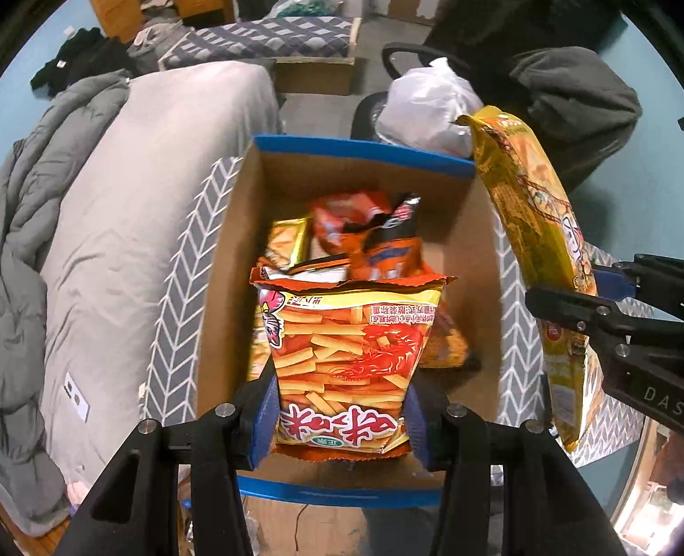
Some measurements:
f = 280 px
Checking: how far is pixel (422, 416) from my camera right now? roughly 3.0 in
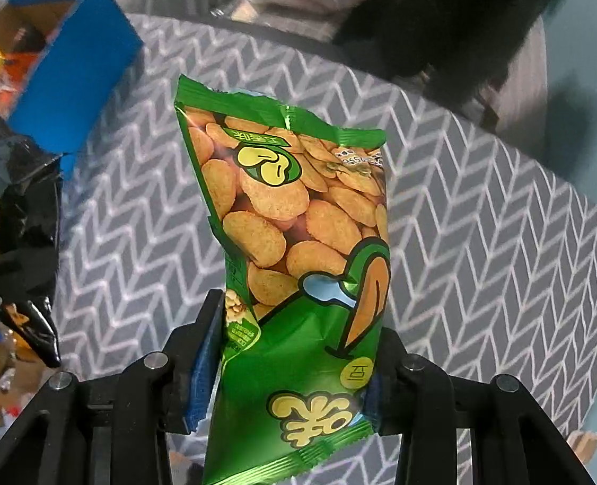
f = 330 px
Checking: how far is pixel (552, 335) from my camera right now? roughly 9.3 in
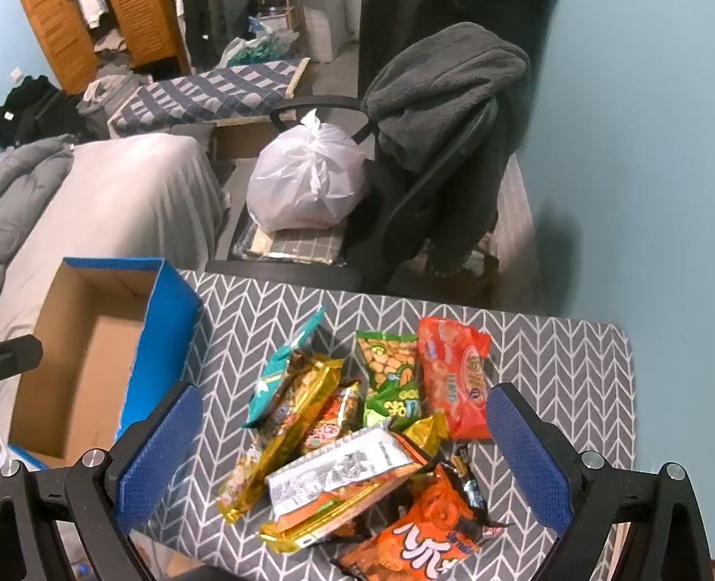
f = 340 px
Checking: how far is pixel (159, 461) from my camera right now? roughly 3.0 in
